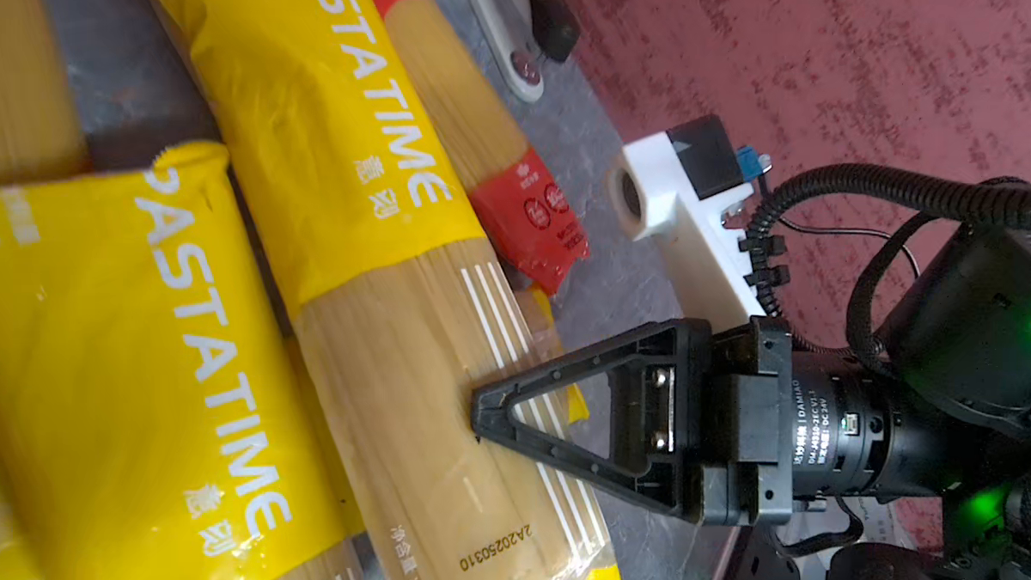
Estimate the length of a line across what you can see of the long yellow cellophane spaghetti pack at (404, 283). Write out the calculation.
Physical span ≈ 7.8 cm
Edges: (295, 328), (491, 249)
Apparent span = √((491 − 295)² + (328 − 249)²) = 211 px
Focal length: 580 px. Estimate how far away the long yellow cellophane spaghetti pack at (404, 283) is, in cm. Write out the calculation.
Depth = focal length × physical span ÷ apparent span = 580 × 7.8 ÷ 211 = 21.4 cm
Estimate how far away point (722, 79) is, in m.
0.532
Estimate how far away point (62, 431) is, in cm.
17.5
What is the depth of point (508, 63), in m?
0.440
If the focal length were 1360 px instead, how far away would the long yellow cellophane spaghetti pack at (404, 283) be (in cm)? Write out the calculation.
Depth = focal length × physical span ÷ apparent span = 1360 × 7.8 ÷ 211 = 50.3 cm
